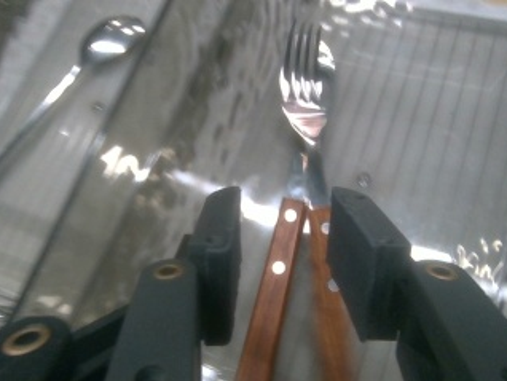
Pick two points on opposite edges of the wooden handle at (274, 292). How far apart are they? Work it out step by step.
Actual size ~ 1.3 cm
Edges: (261, 289), (287, 296)
Apparent size = sqrt((287 - 261)**2 + (296 - 289)**2) = 27 px
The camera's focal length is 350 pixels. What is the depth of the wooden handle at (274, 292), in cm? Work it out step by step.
Distance = focal length * actual size / apparent size = 350 * 1.3 / 27 = 16.9 cm
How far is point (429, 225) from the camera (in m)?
0.178
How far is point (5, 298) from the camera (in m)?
0.193
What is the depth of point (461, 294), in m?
0.062
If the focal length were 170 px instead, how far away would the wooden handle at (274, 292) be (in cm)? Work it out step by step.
Distance = focal length * actual size / apparent size = 170 * 1.3 / 27 = 8.2 cm
